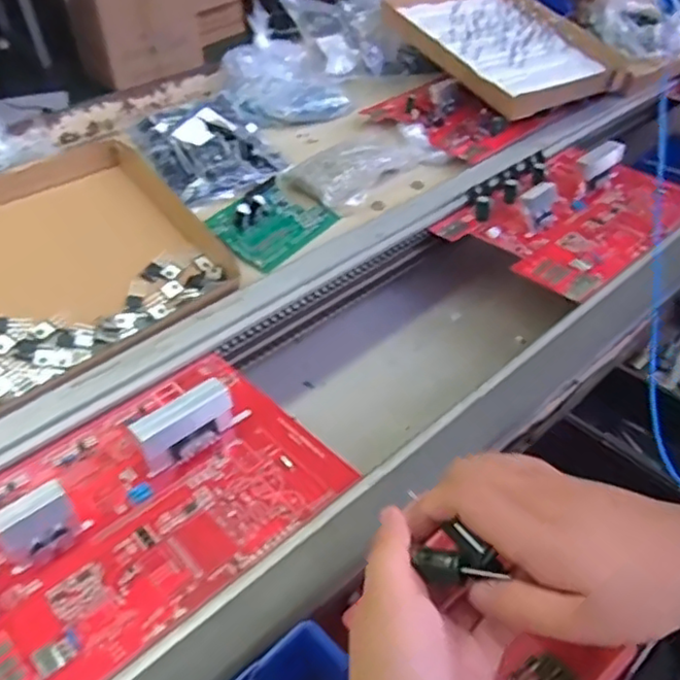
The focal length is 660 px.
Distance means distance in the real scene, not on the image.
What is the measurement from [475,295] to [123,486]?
1.529 ft

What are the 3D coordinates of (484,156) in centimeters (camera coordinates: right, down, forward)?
(19.5, -24.8, 88.3)

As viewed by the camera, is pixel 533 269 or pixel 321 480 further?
pixel 533 269

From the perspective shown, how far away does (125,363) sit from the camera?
22.97 inches

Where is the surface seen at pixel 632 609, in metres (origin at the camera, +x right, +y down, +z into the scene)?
(0.122, 0.113, 0.275)

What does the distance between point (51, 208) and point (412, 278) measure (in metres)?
0.415

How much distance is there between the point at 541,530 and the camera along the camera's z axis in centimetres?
28.9

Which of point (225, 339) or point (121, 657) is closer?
point (121, 657)

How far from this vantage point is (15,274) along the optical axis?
70.7cm

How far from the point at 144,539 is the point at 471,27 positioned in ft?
2.929

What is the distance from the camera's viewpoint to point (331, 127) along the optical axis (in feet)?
3.145

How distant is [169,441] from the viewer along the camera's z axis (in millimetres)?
488

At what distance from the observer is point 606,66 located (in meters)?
0.967

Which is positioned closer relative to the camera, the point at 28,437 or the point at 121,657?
the point at 121,657

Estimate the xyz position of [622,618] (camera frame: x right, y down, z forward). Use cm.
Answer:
(11.8, 11.6, 27.4)

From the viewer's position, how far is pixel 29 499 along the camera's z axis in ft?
1.436

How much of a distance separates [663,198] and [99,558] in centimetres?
73.4

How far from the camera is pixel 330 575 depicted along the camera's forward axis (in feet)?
1.369

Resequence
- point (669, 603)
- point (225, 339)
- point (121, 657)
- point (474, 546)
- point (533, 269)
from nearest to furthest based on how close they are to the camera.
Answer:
point (669, 603), point (474, 546), point (121, 657), point (225, 339), point (533, 269)

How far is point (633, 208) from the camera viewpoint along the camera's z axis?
77.7 cm

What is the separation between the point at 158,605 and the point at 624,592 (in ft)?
0.940

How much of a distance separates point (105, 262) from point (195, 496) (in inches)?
14.46

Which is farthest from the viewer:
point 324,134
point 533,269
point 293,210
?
point 324,134
